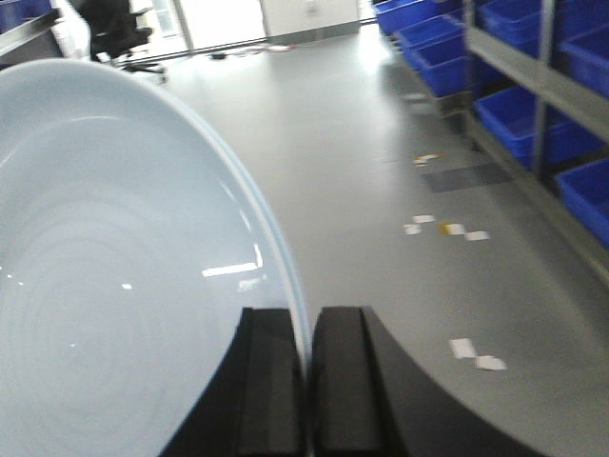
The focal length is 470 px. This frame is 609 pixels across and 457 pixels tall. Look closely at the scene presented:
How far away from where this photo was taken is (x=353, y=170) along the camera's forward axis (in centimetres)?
231.2

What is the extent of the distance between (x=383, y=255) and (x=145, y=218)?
161.1 centimetres

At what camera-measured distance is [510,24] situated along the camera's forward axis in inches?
63.66

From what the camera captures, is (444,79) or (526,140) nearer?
(526,140)

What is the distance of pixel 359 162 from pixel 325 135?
429mm

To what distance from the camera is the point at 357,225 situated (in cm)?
192.5

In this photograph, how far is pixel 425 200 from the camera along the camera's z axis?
197.6 centimetres

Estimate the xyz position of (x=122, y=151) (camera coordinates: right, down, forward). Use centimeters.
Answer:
(-6.4, -2.1, 16.7)

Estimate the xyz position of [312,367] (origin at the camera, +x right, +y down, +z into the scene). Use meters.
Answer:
(0.002, 0.031, 0.095)

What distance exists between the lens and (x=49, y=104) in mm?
169

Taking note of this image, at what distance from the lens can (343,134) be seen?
2.683 meters

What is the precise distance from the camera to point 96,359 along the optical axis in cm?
17.0

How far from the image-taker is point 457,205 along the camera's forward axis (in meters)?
1.908

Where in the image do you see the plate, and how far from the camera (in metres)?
(113, 287), 0.168 metres

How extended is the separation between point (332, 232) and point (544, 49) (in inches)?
37.82

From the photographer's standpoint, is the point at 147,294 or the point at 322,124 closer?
the point at 147,294

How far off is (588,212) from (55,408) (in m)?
1.477

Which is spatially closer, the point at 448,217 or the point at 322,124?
the point at 448,217
